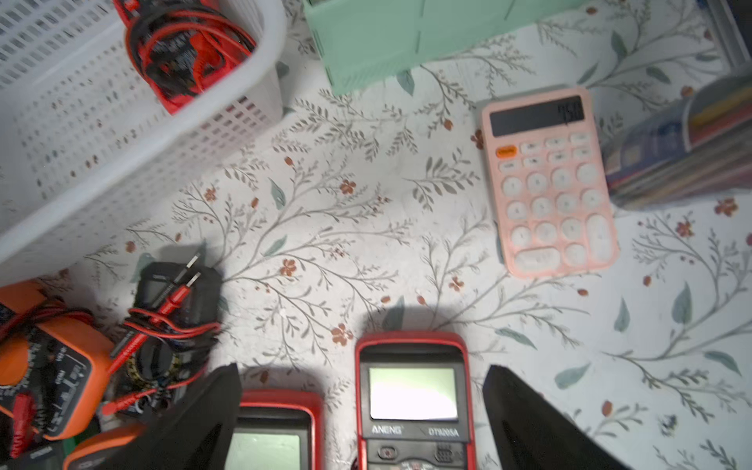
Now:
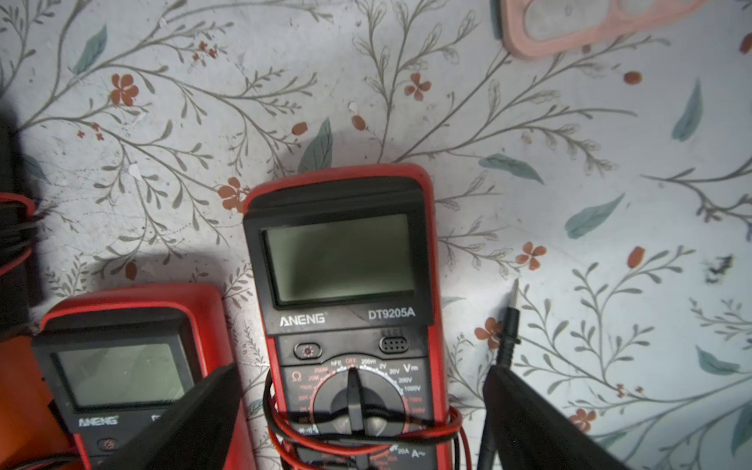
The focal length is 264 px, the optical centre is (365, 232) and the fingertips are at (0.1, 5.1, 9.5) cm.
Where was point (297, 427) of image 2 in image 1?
out of view
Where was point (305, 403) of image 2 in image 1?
out of view
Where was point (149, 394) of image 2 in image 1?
out of view
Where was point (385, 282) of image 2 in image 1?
[440, 411]
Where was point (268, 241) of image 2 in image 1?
[370, 375]
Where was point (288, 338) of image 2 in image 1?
[375, 442]
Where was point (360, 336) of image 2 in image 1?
[422, 446]
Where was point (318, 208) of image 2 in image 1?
[401, 358]
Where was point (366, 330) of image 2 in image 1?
[427, 442]
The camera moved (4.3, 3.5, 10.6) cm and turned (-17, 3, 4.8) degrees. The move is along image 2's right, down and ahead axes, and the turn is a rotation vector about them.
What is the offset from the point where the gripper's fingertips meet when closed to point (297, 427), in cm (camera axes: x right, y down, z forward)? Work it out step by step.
Same point in image 1: out of view, so can't triangulate
Depth ~ 13.3 cm
Right of the camera ~ -3.4 cm
Down from the camera ~ 9.2 cm
From the fingertips = (right, down, depth) - fingertips = (-3.4, 9.2, 13.3) - (0.1, 5.1, 9.5) = (-3.5, 4.1, 3.8) cm
Between the fingers? no
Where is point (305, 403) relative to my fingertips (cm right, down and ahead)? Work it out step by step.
Same point in image 1: out of view, so can't triangulate
Depth ~ 13.1 cm
Right of the camera ~ -3.0 cm
Down from the camera ~ 7.9 cm
From the fingertips = (right, down, depth) - fingertips = (-3.0, 7.9, 13.1) - (0.1, 5.1, 9.5) = (-3.1, 2.8, 3.6) cm
Between the fingers? no
